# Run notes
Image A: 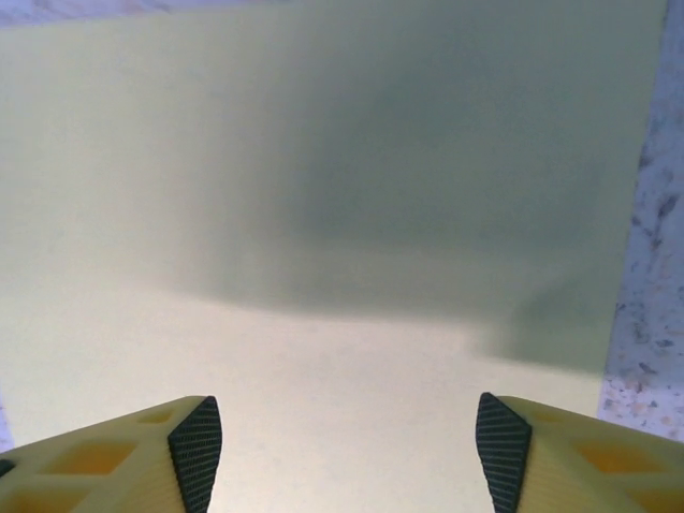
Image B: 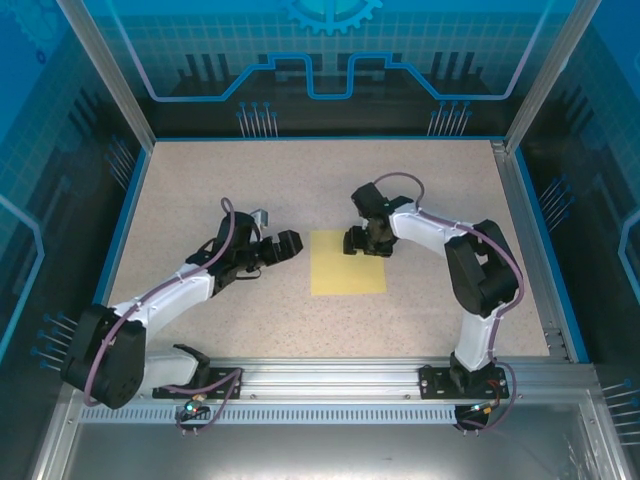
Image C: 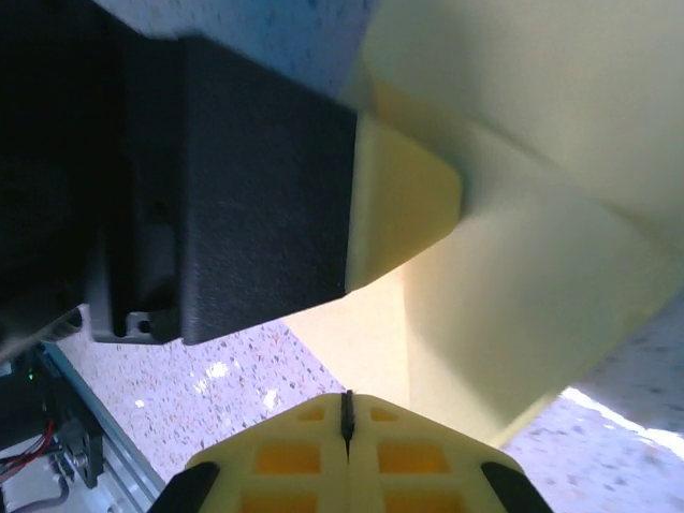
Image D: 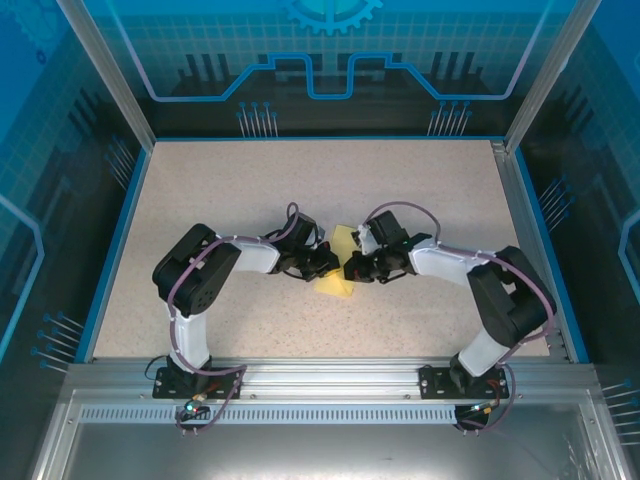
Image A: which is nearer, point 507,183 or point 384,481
Point 507,183.
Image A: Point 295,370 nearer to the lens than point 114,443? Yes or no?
No.
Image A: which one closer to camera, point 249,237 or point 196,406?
Point 196,406.
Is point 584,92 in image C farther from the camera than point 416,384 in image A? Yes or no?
No.
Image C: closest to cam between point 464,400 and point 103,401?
Point 464,400.
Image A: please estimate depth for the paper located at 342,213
Around 10.6 cm.
